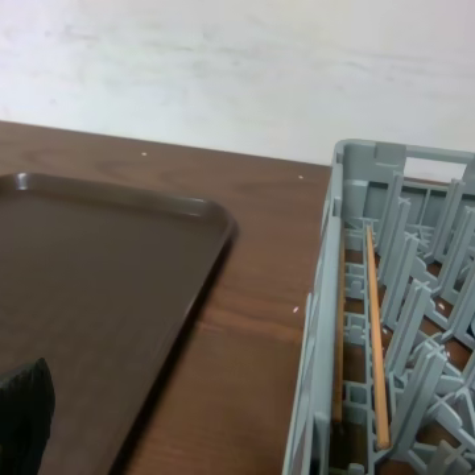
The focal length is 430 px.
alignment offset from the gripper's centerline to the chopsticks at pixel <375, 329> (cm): 8.3 to the right, 12.5 down
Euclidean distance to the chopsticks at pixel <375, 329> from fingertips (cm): 24.2
